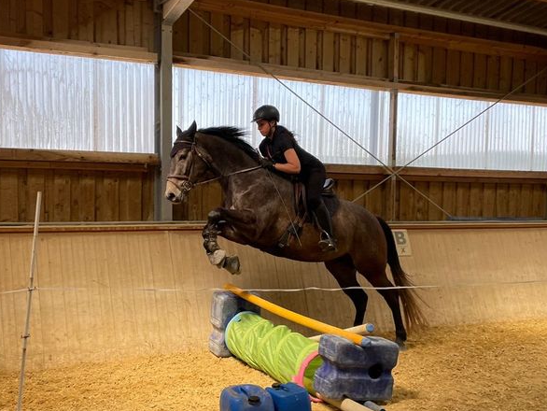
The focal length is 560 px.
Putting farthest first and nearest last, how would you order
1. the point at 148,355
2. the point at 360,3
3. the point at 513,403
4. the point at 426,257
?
1. the point at 360,3
2. the point at 426,257
3. the point at 148,355
4. the point at 513,403

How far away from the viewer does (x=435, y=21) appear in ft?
32.4

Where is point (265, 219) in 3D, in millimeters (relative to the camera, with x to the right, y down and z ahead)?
(-70, 117, 4670)

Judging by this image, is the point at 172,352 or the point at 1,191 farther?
the point at 1,191

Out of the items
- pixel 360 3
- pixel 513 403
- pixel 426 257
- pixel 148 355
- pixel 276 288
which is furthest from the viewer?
pixel 360 3

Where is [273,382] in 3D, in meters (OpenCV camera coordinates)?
(-0.01, 1.29, 4.04)

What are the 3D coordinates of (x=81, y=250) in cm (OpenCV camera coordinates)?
(-162, 38, 466)

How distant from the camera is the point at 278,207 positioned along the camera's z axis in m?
4.75

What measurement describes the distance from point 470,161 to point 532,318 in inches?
160

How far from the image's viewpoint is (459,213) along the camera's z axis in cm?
1023

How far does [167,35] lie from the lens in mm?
7438

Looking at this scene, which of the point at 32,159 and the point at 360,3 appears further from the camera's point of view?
the point at 360,3

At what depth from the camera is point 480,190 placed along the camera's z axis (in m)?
10.4

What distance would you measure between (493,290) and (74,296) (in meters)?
4.88

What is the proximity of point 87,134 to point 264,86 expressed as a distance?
8.94 ft

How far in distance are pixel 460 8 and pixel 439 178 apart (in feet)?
9.19

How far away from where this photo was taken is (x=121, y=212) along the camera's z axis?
24.7 ft

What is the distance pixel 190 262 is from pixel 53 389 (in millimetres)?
1746

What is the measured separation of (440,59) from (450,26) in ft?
1.87

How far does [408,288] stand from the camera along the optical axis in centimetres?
535

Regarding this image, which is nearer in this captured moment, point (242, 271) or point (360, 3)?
point (242, 271)

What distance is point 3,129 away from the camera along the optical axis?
6.72 m

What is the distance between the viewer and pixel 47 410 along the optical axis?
338cm
